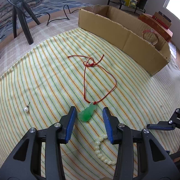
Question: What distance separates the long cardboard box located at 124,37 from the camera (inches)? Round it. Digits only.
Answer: 6

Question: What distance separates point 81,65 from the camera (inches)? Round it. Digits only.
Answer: 6

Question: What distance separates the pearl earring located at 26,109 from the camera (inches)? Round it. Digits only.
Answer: 4

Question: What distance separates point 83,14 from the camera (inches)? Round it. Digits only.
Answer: 6

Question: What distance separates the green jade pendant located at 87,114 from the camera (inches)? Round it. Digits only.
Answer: 5

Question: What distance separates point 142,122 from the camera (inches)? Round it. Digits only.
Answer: 5

